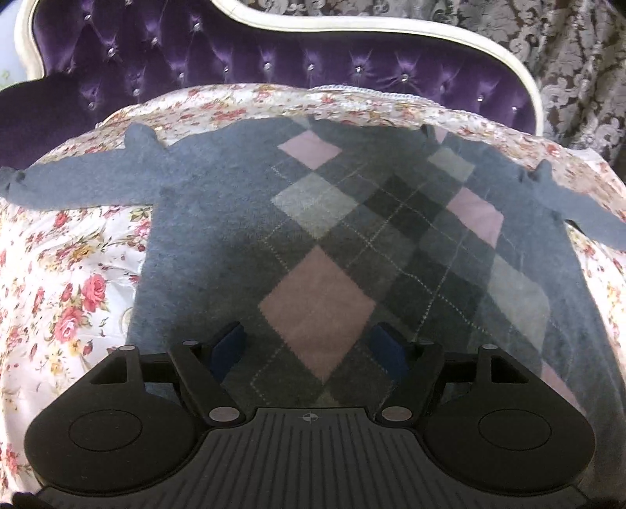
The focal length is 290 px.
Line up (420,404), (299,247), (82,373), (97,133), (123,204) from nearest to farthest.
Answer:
(420,404) < (82,373) < (299,247) < (123,204) < (97,133)

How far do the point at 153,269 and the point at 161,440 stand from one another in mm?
138

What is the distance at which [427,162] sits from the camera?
279 millimetres

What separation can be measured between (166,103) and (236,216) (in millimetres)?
397

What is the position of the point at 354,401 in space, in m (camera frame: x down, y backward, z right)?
(0.062, -0.118, 0.020)

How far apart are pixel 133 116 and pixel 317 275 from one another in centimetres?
51.4

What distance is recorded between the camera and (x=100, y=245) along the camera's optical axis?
181 mm

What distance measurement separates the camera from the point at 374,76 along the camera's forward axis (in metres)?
0.482

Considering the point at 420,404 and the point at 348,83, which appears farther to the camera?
the point at 348,83

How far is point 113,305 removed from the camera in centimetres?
14.3

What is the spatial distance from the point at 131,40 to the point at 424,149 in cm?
60.3

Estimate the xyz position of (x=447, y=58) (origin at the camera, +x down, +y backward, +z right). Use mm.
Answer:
(-412, -436, 282)

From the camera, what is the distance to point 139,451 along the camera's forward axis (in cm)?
4.3

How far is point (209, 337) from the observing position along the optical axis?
137 mm

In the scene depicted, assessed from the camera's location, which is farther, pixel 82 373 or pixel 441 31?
pixel 441 31

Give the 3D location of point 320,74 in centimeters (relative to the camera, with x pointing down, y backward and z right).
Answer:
(-37.3, -49.7, 2.2)

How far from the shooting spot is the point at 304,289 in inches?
6.36

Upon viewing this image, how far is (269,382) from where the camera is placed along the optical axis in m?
0.124

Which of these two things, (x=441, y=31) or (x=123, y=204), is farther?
(x=441, y=31)

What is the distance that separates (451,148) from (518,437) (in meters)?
0.351

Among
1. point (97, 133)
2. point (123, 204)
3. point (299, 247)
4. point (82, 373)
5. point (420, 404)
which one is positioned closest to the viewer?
point (420, 404)

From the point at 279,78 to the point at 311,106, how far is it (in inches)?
7.17

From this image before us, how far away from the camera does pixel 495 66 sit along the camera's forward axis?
425mm
